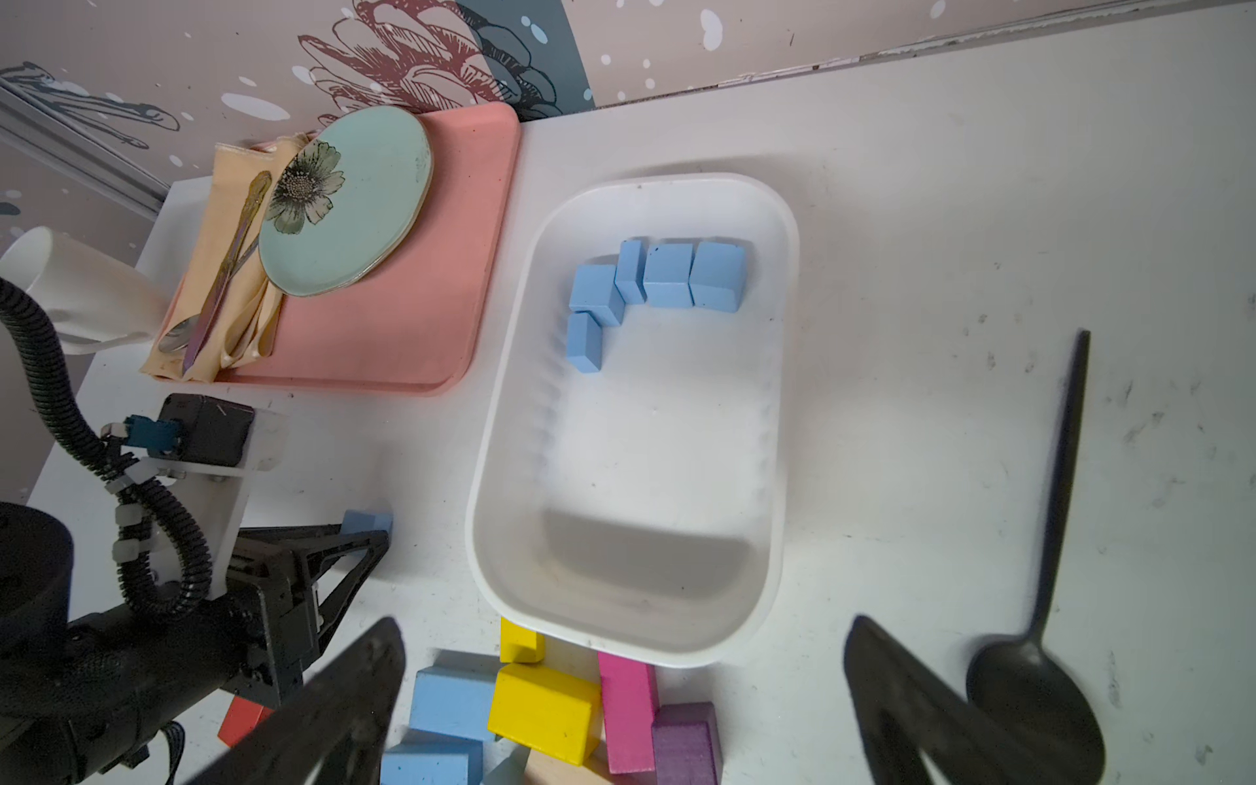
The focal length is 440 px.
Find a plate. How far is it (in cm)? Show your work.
Position in the image: (350, 189)
Edge pixels: (273, 281), (419, 121)
Size in pixels = √((419 − 273)² + (281 − 121)²) = 217 px
Real size ≈ 19.6 cm
Distance from the camera = focal length × real size / size in pixels = 440 × 19.6 / 217 = 39.7 cm
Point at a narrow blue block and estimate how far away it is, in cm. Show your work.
Position in the image: (595, 296)
Edge pixels: (571, 295), (621, 295)
Size in pixels = 621 − 571 = 50 px
Real size ≈ 3.4 cm
Distance from the camera = focal length × real size / size in pixels = 440 × 3.4 / 50 = 29.9 cm
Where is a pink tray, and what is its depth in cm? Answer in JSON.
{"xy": [386, 333], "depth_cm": 38.1}
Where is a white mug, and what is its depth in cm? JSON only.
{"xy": [102, 303], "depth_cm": 41.5}
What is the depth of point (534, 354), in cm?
28.6
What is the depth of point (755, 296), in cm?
29.6
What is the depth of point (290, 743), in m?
0.064
